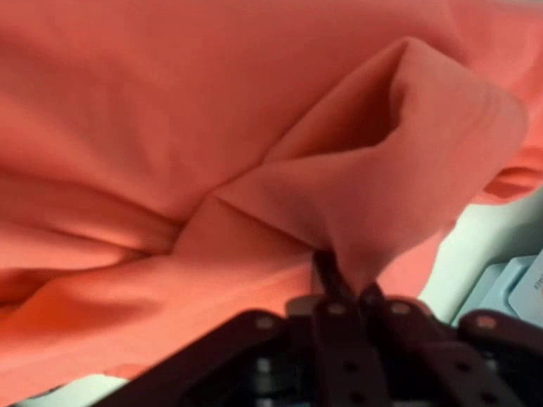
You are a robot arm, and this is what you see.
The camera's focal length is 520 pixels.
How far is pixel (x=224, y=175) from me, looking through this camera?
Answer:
17.8 cm.
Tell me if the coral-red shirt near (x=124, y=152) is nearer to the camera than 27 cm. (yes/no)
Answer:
Yes.
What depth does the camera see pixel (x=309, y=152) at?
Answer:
17.4 cm.
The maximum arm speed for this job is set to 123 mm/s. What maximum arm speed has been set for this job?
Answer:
The maximum arm speed has been set to 123 mm/s.
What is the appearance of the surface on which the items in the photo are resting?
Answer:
The items are resting on a pale, whitish surface.
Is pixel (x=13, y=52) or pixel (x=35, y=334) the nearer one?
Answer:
Pixel (x=13, y=52).
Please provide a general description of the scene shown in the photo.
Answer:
A large piece of coral-red fabric, rumpled and folded, fills most of the view above a pale surface. A dark gripper extends in from the bottom and pinches a fold of the fabric. Part of a pale, light-coloured object is visible at the right edge.
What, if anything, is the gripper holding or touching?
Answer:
The gripper is pinching a fold of coral-red fabric.
